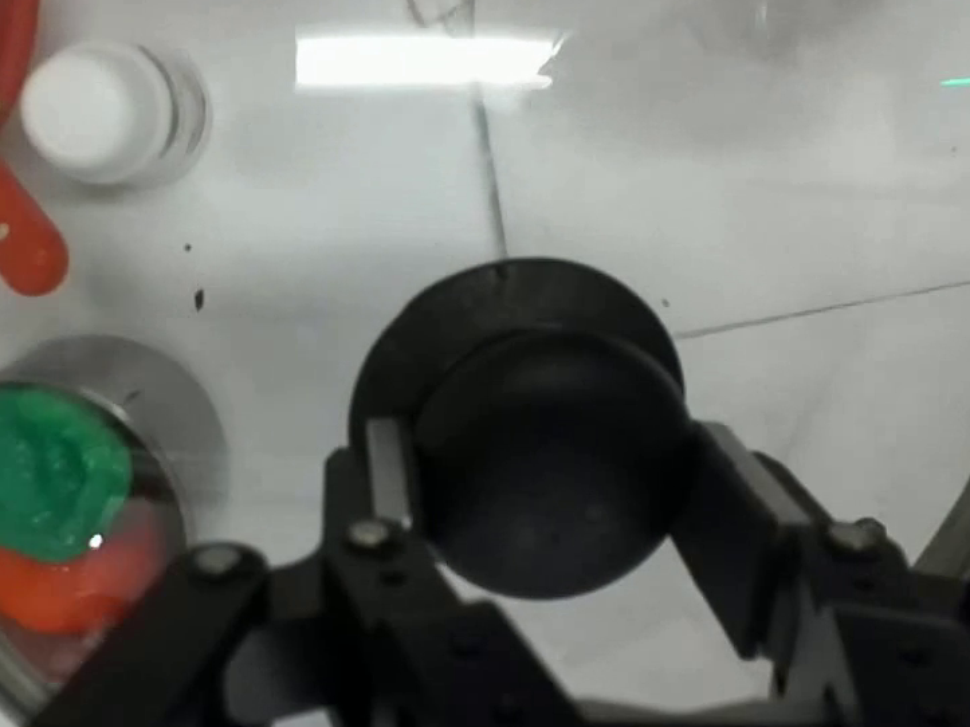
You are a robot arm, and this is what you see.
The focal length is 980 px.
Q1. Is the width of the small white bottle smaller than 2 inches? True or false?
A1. True.

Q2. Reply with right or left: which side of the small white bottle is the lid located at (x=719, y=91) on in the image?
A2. Right.

